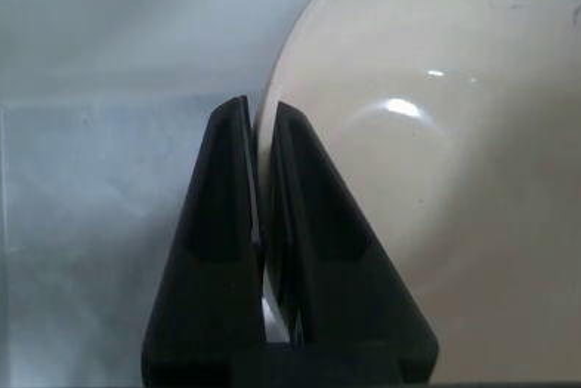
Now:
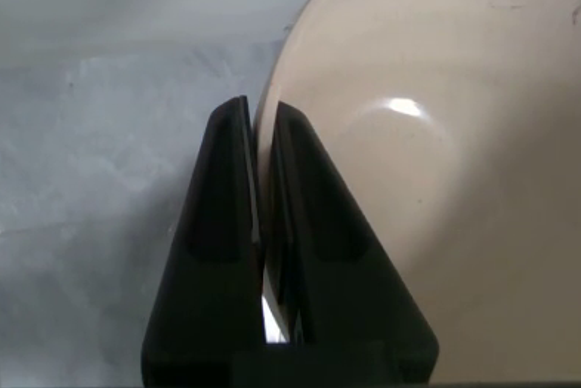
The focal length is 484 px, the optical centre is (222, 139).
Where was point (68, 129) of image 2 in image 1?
[81, 160]
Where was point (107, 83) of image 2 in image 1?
[116, 121]
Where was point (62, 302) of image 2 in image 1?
[70, 314]
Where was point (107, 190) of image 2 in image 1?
[113, 214]
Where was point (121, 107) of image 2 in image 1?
[128, 142]
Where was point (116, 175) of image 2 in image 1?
[121, 202]
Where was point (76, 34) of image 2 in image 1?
[99, 85]
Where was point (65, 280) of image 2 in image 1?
[73, 294]
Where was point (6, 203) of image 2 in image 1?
[24, 224]
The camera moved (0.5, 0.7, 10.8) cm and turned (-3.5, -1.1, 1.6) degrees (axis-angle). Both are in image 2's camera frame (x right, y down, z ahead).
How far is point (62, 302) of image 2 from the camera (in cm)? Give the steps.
Match in image 1: (70, 314)
Lens distortion: small
With the camera's turn undone = (70, 314) rotated by (3.5, 1.1, -1.6) degrees = (87, 284)
Disparity in x = 87 - 62 = 25 px
Pixels from centre = 87 - 222 = -135 px
Depth = (focal length * move right - pixels from centre * move ahead) / disparity = (484 * 0.5 - (-135) * 10.8) / 25 = (242 - (-1458)) / 25 = 1700 / 25 = 68.0 cm
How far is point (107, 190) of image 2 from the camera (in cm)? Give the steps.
Match in image 1: (113, 214)
Lens distortion: small
With the camera's turn undone = (113, 214) rotated by (3.5, 1.1, -1.6) degrees = (125, 187)
Disparity in x = 125 - 107 = 18 px
Pixels from centre = 125 - 222 = -97 px
Depth = (focal length * move right - pixels from centre * move ahead) / disparity = (484 * 0.5 - (-97) * 10.8) / 18 = (242 - (-1047.6)) / 18 = 1289.6 / 18 = 71.6 cm
